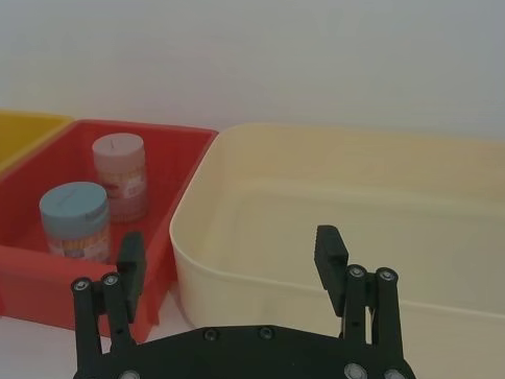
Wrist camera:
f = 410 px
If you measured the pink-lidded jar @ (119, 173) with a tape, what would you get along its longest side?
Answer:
Approximately 8.9 centimeters.
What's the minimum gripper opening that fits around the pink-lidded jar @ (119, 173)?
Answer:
About 4.5 centimeters, judging by the image.
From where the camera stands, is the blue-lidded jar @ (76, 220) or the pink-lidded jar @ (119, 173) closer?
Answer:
It looks like the blue-lidded jar is nearer.
